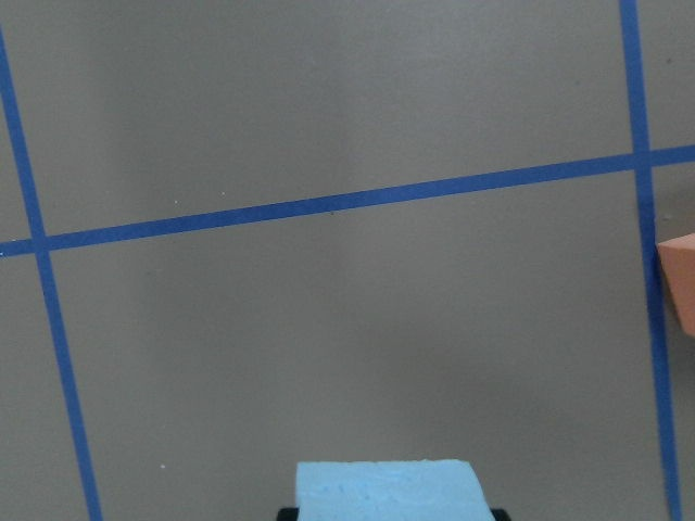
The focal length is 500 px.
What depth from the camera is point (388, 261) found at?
12.73 inches

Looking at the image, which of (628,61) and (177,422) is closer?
(628,61)

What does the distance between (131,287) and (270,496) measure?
173 millimetres

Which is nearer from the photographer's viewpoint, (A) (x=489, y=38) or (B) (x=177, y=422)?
(A) (x=489, y=38)

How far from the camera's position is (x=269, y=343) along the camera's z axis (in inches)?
13.20

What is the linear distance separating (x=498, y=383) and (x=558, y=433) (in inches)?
2.03

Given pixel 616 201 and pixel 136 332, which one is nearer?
pixel 616 201

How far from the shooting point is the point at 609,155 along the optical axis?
30.7 centimetres

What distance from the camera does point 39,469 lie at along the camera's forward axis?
35.8 centimetres

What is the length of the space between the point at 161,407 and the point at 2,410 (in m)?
0.12

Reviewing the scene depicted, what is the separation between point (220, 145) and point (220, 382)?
0.16 metres

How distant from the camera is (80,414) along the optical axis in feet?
1.15

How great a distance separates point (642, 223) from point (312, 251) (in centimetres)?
20.7

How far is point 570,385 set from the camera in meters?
0.32

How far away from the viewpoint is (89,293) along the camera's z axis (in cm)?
34.0

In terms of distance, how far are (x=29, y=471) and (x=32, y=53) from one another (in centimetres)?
29.0

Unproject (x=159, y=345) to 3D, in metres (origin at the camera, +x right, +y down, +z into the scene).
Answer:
(-0.128, 0.059, 0.341)

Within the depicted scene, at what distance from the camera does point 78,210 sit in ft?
1.09

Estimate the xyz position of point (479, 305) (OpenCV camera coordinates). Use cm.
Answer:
(8.5, 3.0, 32.2)

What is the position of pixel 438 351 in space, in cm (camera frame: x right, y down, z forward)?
(5.9, 6.0, 32.8)

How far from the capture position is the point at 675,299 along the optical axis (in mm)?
307
